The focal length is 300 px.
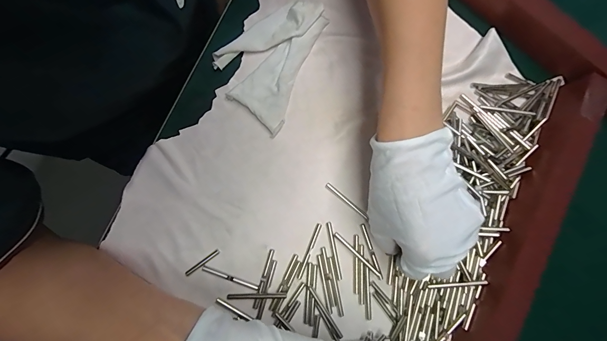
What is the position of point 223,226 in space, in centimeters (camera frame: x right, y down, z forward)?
(-7.5, 5.2, 28.2)

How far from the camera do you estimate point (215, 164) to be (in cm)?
29.1

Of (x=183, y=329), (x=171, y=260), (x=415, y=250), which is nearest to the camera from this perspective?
(x=183, y=329)

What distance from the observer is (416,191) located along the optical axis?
8.35 inches

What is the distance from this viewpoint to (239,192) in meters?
0.29

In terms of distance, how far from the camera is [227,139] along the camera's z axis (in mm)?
294

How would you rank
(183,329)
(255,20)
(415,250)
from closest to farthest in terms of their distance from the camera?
1. (183,329)
2. (415,250)
3. (255,20)

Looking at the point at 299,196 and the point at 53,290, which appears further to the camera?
the point at 299,196

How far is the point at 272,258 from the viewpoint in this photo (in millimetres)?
281

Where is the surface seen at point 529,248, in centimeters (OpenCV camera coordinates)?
(20.7, 7.2, 27.5)

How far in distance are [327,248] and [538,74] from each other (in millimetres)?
312

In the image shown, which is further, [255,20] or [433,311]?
[255,20]

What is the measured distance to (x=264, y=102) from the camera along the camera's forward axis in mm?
298

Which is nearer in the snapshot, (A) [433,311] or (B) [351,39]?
(A) [433,311]

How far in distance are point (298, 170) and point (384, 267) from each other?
0.12 m

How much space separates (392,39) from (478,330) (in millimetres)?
257

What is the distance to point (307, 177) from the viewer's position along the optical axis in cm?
29.7

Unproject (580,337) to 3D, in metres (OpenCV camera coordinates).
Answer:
(0.371, 0.223, 0.402)

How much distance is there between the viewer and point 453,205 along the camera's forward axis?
0.706ft

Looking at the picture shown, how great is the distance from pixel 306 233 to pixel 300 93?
140 mm

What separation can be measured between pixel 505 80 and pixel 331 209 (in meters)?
0.24

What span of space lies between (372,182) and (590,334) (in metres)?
0.42

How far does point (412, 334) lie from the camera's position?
0.901 ft
